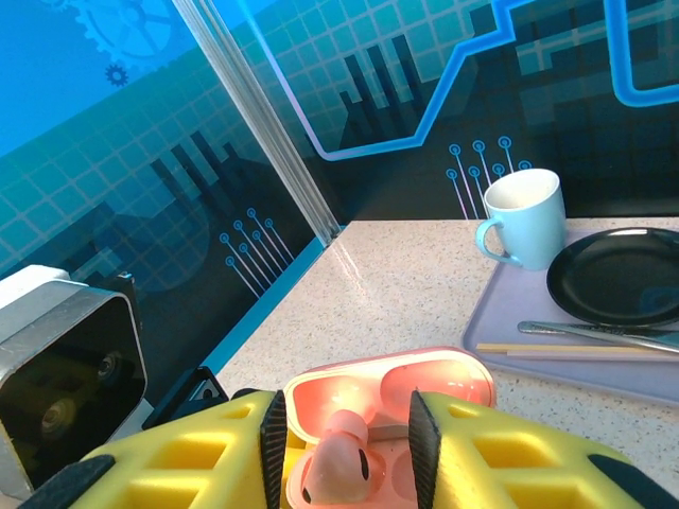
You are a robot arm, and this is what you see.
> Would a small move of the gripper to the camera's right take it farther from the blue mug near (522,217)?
no
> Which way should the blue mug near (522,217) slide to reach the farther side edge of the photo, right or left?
left
